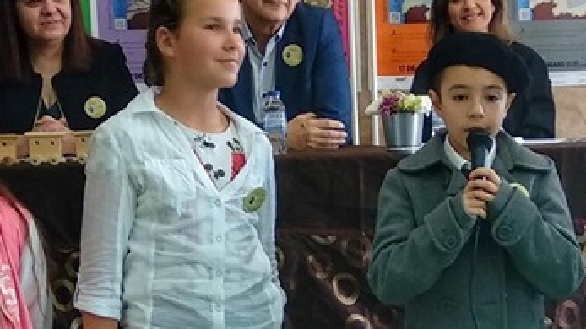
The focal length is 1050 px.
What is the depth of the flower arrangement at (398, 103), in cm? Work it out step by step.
Edges: (368, 105), (431, 103)
Actual size ≈ 15.3 cm
Size in pixels = √((431 - 368)² + (105 - 103)²) = 63 px
Depth = focal length · actual size / size in pixels = 1050 · 15.3 / 63 = 255.0 cm
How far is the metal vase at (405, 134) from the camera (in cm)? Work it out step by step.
Edges: (382, 131), (423, 131)
Actual size ≈ 9.8 cm
Size in pixels = 423 - 382 = 41 px
Depth = focal length · actual size / size in pixels = 1050 · 9.8 / 41 = 251.0 cm
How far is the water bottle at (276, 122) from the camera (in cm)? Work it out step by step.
Edges: (274, 90), (274, 152)
Actual size ≈ 15.9 cm
Size in pixels = 152 - 90 = 62 px
Depth = focal length · actual size / size in pixels = 1050 · 15.9 / 62 = 269.3 cm
